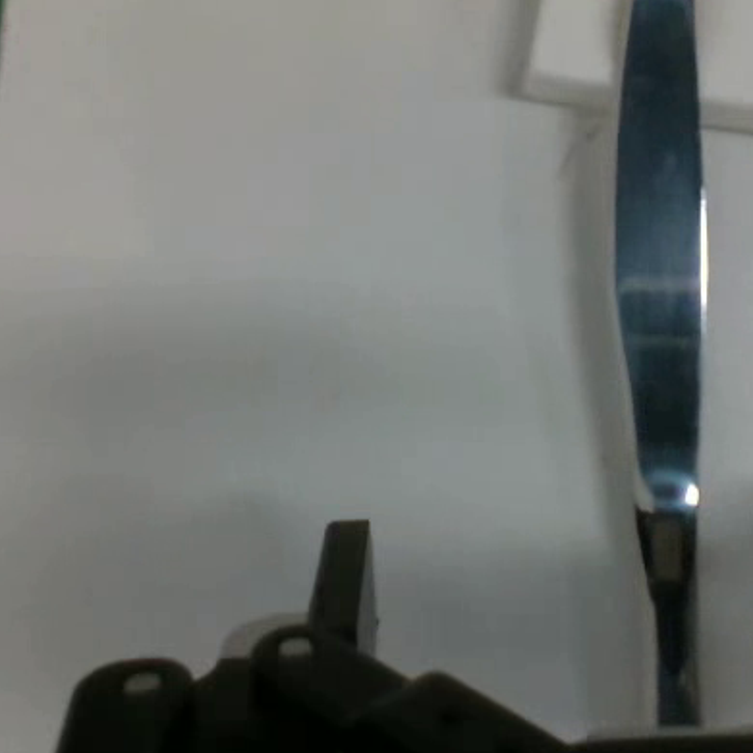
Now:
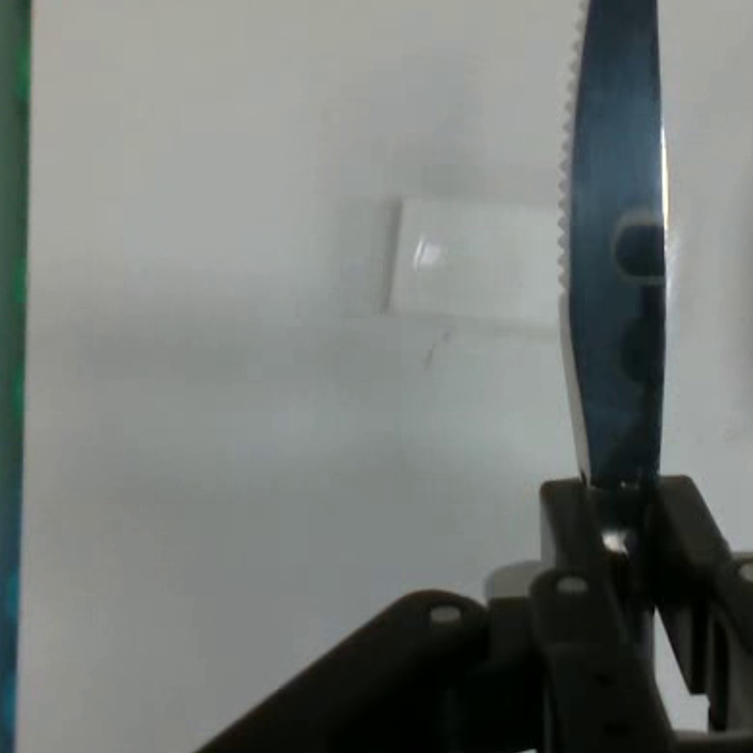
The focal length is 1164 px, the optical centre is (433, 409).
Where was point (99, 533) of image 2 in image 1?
[86, 386]
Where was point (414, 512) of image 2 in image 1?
[536, 377]
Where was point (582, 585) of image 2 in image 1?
on the gripper
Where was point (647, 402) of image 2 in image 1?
moved
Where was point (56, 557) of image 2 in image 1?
[23, 415]
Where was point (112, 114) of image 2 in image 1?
out of view
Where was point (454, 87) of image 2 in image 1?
out of view
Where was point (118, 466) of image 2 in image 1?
[121, 292]
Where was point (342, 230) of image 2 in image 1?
out of view
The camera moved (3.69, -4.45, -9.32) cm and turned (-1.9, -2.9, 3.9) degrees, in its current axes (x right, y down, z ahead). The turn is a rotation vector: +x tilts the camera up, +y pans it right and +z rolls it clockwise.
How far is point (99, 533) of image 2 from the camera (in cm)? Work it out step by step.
Same point in image 1: (86, 386)
Lens distortion: small
Corrected for the turn = (86, 386) rotated by (1.9, 2.9, -3.9) degrees = (147, 369)
Disparity in y = 369 - 533 = -164 px
Pixels from centre = 369 - 409 = -40 px
Depth = (focal length * move down - pixels from centre * move ahead) / disparity = (1164 * (-4.45) - (-40) * (-9.32)) / (-164) = (-5179.8 - 372.8) / (-164) = -5552.6 / (-164) = 33.9 cm
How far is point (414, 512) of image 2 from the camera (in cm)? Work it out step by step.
Same point in image 1: (536, 377)
Lens distortion: small
Corrected for the turn = (536, 377) rotated by (1.9, 2.9, -3.9) degrees = (592, 329)
Disparity in y = 329 - 512 = -183 px
Pixels from centre = 329 - 409 = -80 px
Depth = (focal length * move down - pixels from centre * move ahead) / disparity = (1164 * (-4.45) - (-80) * (-9.32)) / (-183) = (-5179.8 - 745.6) / (-183) = -5925.4 / (-183) = 32.4 cm
